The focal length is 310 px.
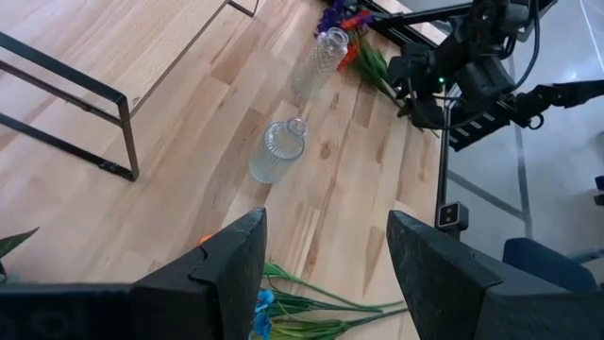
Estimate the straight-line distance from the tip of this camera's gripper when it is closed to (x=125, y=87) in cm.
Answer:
26.9

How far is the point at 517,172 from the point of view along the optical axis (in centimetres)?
222.0

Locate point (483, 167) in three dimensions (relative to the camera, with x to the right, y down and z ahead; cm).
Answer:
(122.7, -3.4, 207.4)

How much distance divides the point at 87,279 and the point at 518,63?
11.310 feet

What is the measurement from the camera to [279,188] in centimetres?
47.9

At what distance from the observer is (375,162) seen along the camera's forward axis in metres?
0.579

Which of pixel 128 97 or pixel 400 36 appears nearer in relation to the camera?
pixel 128 97

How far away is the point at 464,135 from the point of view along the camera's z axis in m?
0.911

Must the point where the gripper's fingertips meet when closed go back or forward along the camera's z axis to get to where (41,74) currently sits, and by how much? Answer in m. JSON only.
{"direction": "forward", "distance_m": 0.145}

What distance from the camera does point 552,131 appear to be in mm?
2686

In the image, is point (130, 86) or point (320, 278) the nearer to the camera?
point (130, 86)

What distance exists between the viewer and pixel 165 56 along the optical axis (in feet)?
1.036

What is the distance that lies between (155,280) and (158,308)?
0.066ft

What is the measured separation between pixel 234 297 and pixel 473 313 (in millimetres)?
52

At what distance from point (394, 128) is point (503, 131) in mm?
2211

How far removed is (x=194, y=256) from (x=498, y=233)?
7.268ft

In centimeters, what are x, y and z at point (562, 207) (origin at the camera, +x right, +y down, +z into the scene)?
(195.4, 26.1, 228.0)

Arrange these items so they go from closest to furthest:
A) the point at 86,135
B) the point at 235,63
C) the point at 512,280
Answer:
the point at 512,280 → the point at 86,135 → the point at 235,63

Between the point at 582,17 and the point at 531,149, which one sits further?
the point at 582,17

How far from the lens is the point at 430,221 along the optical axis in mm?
578

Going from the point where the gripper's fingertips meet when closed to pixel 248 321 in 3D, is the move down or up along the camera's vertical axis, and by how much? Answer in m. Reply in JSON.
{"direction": "down", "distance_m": 0.024}

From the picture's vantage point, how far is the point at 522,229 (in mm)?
1986

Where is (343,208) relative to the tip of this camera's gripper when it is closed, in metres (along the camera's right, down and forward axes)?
(0.057, 0.040, 0.403)

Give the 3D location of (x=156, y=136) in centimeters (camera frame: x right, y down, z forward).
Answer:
(-21.0, -5.1, 43.2)

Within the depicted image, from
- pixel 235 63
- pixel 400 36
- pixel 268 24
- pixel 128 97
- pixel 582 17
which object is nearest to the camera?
pixel 128 97

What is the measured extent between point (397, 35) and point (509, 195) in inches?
72.03

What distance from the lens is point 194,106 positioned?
474 mm
